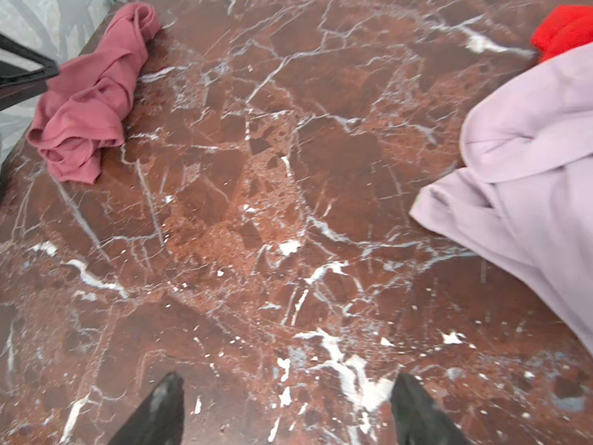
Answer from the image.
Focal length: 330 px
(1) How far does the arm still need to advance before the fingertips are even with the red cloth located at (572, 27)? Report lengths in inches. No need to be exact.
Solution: 11
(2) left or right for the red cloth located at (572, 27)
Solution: right
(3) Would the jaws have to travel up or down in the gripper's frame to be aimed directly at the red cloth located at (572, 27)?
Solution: up
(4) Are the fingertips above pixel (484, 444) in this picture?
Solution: yes
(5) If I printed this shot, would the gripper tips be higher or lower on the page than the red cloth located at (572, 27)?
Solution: lower
